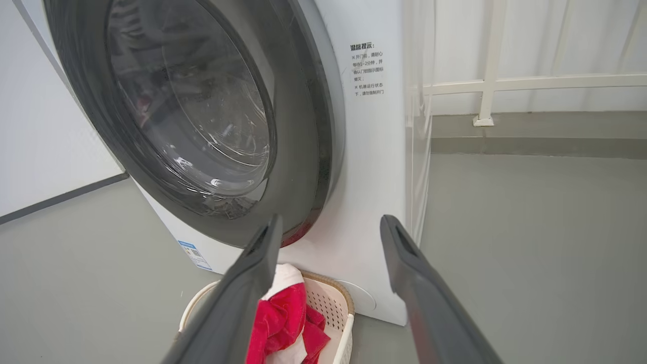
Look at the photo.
The printed notice @ x=367, y=76 measures 31mm across.
A string stretched from the white railing @ x=488, y=85 to the printed notice @ x=367, y=76 would measure 958mm.
The depth of the white railing @ x=488, y=85 is 943mm.
